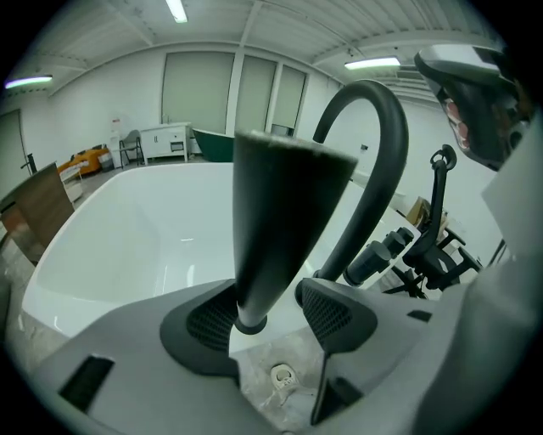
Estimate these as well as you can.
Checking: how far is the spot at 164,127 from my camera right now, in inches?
69.4 in
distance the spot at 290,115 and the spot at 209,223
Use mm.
3710 mm
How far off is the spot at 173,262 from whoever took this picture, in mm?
535 mm
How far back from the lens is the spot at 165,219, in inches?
21.9 in
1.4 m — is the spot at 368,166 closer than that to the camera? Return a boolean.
false
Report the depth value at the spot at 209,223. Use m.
0.666 m
